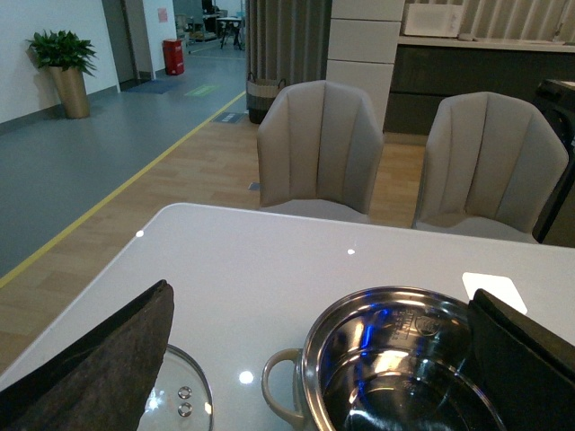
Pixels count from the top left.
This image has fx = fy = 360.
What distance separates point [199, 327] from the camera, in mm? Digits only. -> 555
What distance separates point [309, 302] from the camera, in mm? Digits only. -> 607
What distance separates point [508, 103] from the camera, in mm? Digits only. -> 1225
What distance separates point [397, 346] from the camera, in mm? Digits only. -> 427
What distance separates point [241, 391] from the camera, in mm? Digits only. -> 459
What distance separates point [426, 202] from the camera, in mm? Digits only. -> 1386
